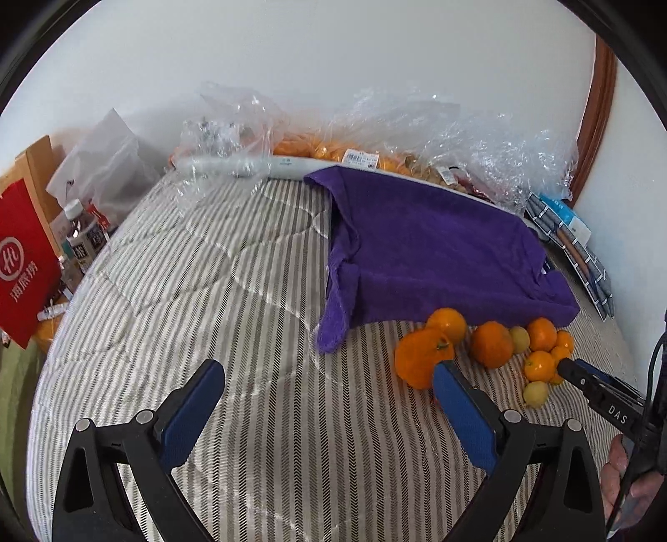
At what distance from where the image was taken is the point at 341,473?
0.400 feet

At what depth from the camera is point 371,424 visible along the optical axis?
0.146m

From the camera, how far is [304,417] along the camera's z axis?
14.4 centimetres

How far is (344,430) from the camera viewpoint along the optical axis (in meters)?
0.142

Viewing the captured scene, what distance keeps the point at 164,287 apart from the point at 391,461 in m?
0.221

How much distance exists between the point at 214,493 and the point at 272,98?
53.8cm

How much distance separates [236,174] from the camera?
31.6cm

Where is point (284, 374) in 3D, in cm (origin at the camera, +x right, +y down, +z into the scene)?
(-3.0, 5.7, 16.2)

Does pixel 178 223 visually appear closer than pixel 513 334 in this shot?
No

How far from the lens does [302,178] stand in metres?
0.337

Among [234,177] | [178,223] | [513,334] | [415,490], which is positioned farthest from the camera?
[234,177]

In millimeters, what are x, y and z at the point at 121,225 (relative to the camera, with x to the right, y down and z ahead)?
(-265, -81, 240)

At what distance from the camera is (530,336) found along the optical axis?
0.198 m

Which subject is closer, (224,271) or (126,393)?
(126,393)

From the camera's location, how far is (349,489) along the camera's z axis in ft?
0.378

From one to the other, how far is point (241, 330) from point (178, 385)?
6.3cm

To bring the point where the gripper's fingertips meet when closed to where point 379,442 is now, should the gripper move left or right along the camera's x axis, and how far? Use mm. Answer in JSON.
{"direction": "right", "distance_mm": 32}

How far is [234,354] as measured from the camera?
0.165m

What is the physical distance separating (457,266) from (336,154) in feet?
0.880

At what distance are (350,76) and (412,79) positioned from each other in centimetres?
11.8

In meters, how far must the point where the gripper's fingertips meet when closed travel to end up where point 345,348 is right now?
0.054

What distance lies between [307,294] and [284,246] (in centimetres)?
6.4

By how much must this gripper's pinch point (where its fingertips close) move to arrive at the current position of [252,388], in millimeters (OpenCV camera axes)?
(-49, 29, 21)

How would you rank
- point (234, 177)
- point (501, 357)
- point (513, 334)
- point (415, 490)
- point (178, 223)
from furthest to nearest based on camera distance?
1. point (234, 177)
2. point (178, 223)
3. point (513, 334)
4. point (501, 357)
5. point (415, 490)

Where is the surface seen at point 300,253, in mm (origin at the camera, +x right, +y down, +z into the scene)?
(-27, -34, 244)

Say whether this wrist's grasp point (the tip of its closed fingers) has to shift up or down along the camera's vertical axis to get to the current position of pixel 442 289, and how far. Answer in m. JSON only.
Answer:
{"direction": "up", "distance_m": 0.034}

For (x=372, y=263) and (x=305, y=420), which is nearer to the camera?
(x=305, y=420)
